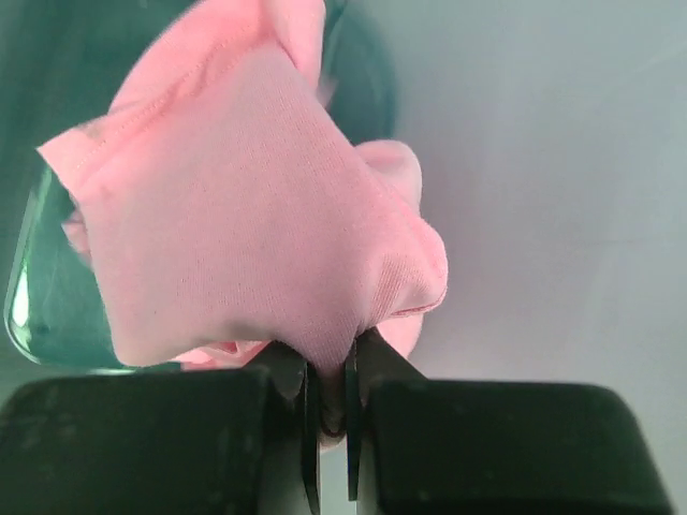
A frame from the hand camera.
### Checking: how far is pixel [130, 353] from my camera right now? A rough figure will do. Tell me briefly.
Pixel [130, 353] appears at a camera distance of 158 mm.

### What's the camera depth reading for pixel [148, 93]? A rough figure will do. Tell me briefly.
Pixel [148, 93] is at a depth of 176 mm.

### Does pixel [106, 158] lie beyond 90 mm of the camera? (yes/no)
Yes

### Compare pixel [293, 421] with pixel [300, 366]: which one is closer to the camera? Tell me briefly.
Comparing pixel [293, 421] and pixel [300, 366], the smaller distance from the camera belongs to pixel [293, 421].

